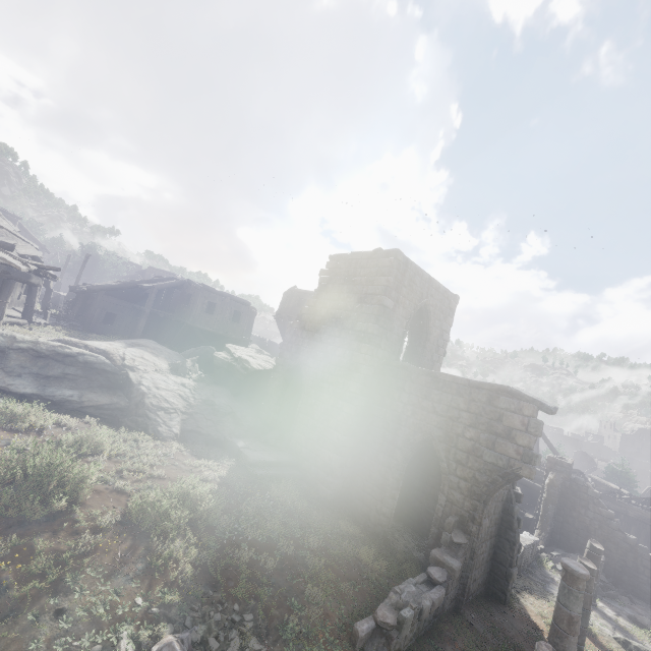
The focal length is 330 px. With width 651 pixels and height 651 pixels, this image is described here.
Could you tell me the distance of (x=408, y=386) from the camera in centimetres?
1267

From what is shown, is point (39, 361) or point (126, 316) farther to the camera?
point (126, 316)

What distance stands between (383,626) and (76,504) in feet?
23.4

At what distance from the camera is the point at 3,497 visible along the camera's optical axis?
20.9 ft

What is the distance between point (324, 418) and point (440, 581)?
6.59 meters

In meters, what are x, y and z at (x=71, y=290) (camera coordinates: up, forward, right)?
(2.79, 25.91, -20.20)

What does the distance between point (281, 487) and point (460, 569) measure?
19.5ft

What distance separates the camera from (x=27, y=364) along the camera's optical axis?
39.5ft

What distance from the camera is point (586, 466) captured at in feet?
169

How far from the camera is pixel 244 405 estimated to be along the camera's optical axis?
1691 centimetres

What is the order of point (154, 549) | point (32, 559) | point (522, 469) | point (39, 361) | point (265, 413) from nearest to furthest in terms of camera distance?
point (32, 559) < point (154, 549) < point (522, 469) < point (39, 361) < point (265, 413)

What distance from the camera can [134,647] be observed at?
5.15 meters

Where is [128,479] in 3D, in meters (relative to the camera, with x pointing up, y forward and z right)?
(-4.14, 8.74, -5.29)

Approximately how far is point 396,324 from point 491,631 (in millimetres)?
10194

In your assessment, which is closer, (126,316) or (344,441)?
(344,441)

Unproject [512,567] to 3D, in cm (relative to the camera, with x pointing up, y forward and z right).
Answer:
(-847, 1141, 654)

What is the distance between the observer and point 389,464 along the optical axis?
484 inches

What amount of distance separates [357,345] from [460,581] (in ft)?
27.1

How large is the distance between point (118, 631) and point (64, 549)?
185 cm

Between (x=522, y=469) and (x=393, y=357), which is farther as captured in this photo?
(x=393, y=357)

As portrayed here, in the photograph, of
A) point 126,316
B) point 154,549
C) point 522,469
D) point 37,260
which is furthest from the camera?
point 126,316

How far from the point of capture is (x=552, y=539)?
795 inches

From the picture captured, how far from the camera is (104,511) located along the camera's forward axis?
23.6 feet
